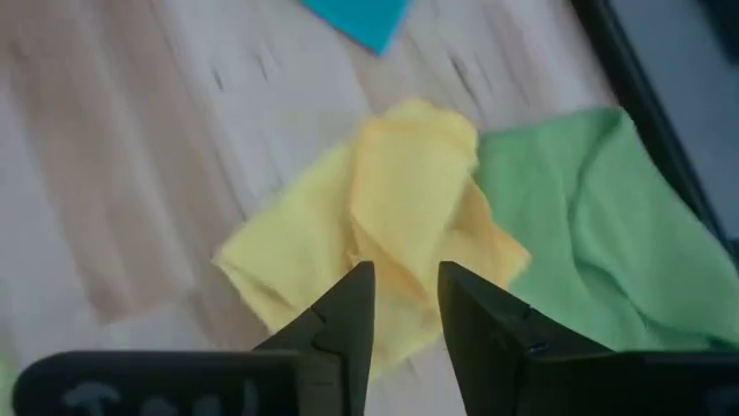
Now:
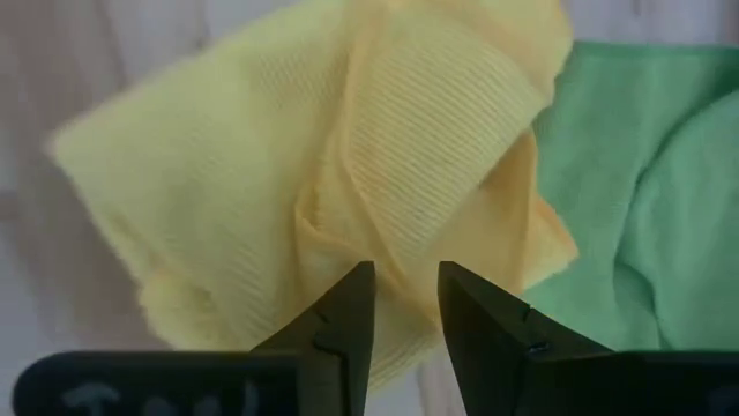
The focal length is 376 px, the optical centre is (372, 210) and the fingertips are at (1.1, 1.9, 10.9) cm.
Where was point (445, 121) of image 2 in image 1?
[414, 182]
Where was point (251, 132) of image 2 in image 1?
[318, 227]
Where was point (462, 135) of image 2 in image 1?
[427, 187]
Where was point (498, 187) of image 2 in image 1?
[466, 228]
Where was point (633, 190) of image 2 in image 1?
[566, 214]
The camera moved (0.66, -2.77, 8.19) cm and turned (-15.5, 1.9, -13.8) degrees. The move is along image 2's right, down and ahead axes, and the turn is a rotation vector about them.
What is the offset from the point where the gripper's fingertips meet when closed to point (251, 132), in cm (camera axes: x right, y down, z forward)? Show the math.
Same point in image 1: (318, 227)
Lens distortion: small
Corrected for the turn = (318, 227) rotated by (15.5, -1.9, 13.8) degrees = (313, 109)
Disparity in x = 313 - 251 = 62 px
Pixels from centre = 313 - 372 = -59 px
Depth = (focal length * move right - pixels from centre * move ahead) / disparity = (376 * 0.66 - (-59) * 8.19) / 62 = (248.16 - (-483.21)) / 62 = 731.37 / 62 = 11.8 cm
Right of the camera = (x - centre x) * depth / focal length = (251 - 372) * 11.8 / 376 = -3.8 cm
Down from the camera = (y - centre y) * depth / focal length = (132 - 210) * 11.8 / 376 = -2.4 cm
From the fingertips = (right, down, depth) - fingertips = (-3.8, -2.4, 11.8) - (1.1, 1.9, 10.9) = (-4.9, -4.3, 0.9) cm
Between the fingers? no
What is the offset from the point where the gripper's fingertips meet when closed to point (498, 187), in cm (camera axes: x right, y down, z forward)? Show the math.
Same point in image 1: (466, 228)
Lens distortion: small
Corrected for the turn = (466, 228) rotated by (15.5, -1.9, 13.8) degrees = (460, 147)
Disparity in y = 147 - 187 = -40 px
Pixels from centre = 147 - 210 = -63 px
Depth = (focal length * move down - pixels from centre * move ahead) / disparity = (376 * (-2.77) - (-63) * 8.19) / (-40) = (-1041.52 - (-515.97)) / (-40) = -525.55 / (-40) = 13.1 cm
Right of the camera = (x - centre x) * depth / focal length = (498 - 372) * 13.1 / 376 = 4.4 cm
Down from the camera = (y - centre y) * depth / focal length = (187 - 210) * 13.1 / 376 = -0.8 cm
From the fingertips = (right, down, depth) - fingertips = (4.4, -0.8, 13.1) - (1.1, 1.9, 10.9) = (3.3, -2.7, 2.2) cm
Between the fingers? no
